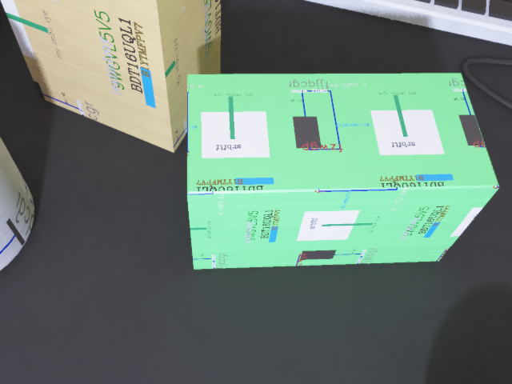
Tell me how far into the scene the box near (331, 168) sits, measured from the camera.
23.4cm
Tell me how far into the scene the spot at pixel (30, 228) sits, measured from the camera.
28.8cm
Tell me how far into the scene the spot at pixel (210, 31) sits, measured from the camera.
30.6cm
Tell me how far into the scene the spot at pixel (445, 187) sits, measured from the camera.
23.3cm
